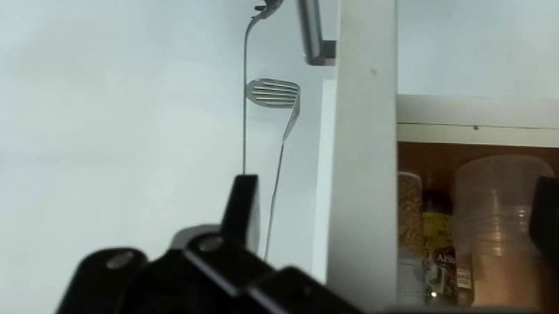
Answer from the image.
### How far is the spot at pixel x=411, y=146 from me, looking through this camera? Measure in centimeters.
47.9

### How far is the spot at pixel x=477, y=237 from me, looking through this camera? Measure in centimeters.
46.6

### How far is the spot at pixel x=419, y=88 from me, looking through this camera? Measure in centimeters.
83.0

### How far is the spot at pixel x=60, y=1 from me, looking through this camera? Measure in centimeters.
92.9

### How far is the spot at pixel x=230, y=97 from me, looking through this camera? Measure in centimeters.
83.8

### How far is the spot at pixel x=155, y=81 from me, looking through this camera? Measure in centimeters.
85.6

